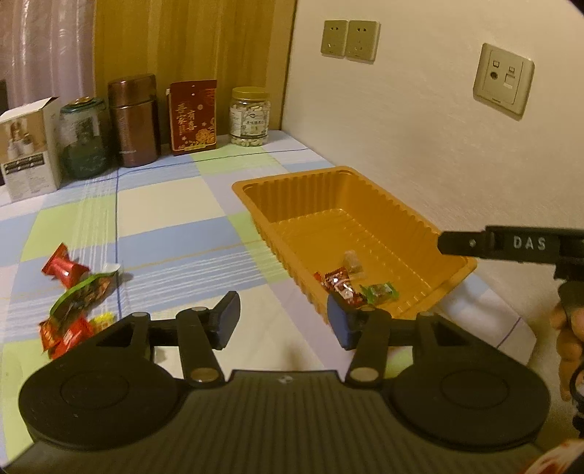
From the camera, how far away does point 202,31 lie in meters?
0.50

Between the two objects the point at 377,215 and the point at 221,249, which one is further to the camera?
the point at 377,215

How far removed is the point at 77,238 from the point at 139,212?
0.12m

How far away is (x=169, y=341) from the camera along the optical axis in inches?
3.49

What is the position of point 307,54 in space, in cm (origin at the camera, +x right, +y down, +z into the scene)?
(5.9, -44.4, 58.4)

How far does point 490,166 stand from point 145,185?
580 mm

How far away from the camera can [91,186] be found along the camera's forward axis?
1.455ft

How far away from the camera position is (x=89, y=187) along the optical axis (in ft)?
1.45

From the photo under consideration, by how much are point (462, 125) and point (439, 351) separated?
15.43 inches

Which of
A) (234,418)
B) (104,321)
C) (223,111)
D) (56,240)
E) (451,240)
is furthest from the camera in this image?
(223,111)

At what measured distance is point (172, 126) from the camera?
0.52 m

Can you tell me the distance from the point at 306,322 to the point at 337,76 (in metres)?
0.51

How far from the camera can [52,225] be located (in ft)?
1.11

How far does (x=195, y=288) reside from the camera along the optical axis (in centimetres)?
29.6

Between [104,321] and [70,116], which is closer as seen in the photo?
[104,321]

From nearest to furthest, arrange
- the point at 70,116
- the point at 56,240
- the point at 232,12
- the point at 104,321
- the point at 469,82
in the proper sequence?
the point at 104,321
the point at 469,82
the point at 56,240
the point at 70,116
the point at 232,12

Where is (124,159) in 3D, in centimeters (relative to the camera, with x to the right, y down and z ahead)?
(-34.5, -15.5, 50.3)

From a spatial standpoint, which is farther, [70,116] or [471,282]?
[70,116]

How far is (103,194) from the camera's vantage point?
0.43 metres

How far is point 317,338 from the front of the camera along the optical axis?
0.26 m

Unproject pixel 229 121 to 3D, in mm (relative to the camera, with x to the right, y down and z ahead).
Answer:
(-136, -272, 630)

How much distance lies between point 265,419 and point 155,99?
1.985 ft

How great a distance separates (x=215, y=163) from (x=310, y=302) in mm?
384
